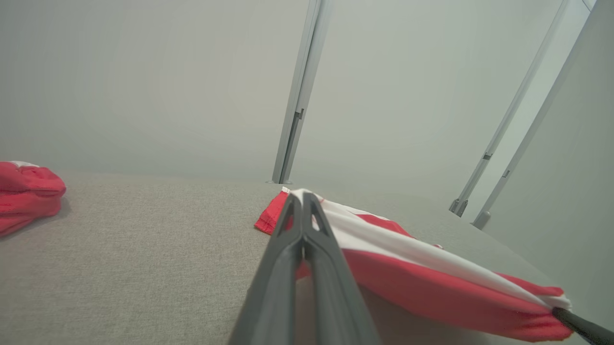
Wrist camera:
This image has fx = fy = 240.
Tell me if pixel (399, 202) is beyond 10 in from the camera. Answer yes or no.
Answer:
Yes
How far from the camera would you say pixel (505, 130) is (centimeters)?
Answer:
108.3 cm
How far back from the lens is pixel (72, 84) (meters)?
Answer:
0.538 m
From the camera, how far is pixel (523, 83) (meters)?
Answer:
1.011 m
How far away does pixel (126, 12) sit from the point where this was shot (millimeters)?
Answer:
522 mm
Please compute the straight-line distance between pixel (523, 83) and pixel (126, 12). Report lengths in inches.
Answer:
57.5 in
